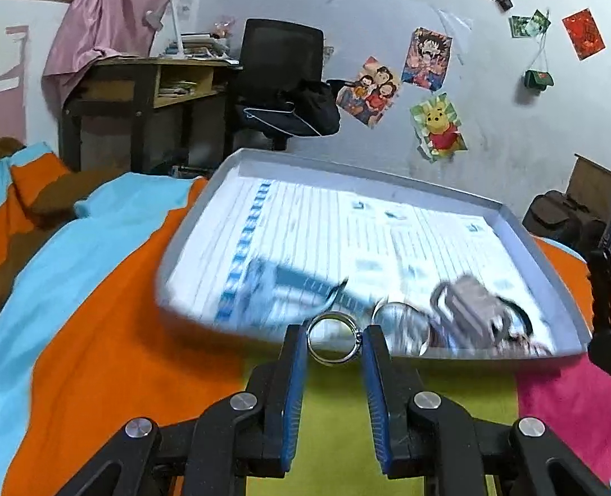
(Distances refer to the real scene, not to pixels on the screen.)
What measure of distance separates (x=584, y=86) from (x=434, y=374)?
260.4cm

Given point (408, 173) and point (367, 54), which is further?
point (408, 173)

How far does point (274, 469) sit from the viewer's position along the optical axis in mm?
68

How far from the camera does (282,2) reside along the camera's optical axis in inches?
64.91

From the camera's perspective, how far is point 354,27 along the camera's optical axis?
169.5 centimetres

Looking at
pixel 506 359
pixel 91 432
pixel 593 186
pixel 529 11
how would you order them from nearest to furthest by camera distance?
pixel 91 432
pixel 506 359
pixel 593 186
pixel 529 11

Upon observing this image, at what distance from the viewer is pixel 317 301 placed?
0.745 ft

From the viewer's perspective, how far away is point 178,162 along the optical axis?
2031 millimetres

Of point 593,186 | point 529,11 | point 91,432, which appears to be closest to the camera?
point 91,432

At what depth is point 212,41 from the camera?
145.4cm

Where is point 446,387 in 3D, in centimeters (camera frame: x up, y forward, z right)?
(-10.3, 22.3, 10.1)

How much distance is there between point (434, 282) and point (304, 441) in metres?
0.178

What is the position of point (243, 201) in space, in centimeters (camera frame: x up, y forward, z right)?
(4.7, 34.7, -6.4)

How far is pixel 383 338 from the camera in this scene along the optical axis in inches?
4.39

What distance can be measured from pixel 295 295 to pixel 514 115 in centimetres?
226.1

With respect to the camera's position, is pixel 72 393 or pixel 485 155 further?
pixel 485 155

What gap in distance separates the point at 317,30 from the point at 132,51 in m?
1.021

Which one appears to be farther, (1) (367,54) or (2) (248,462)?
(1) (367,54)

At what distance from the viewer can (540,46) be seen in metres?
1.570

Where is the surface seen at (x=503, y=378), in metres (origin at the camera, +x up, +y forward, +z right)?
(-0.106, 0.230, 0.156)

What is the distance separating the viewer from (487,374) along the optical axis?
0.227 m

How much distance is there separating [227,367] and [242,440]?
14.9 centimetres

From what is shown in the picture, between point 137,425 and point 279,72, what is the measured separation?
1.796 metres
